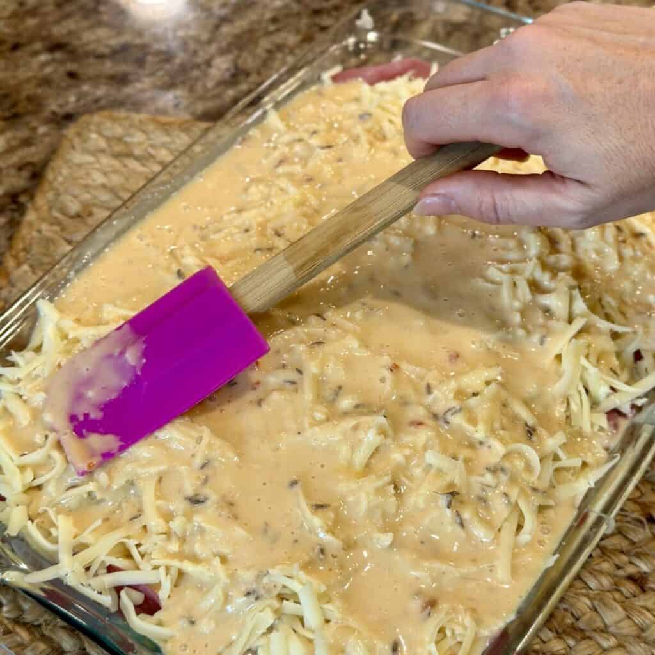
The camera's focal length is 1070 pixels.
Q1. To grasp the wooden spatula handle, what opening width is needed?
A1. About 1.6 cm, judging by the image.

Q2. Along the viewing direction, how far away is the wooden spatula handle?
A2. The camera is 46.1 cm from the wooden spatula handle.

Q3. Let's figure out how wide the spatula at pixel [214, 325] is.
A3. Close to 4.5 cm.

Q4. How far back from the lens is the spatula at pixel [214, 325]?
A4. It's about 45.8 cm away.

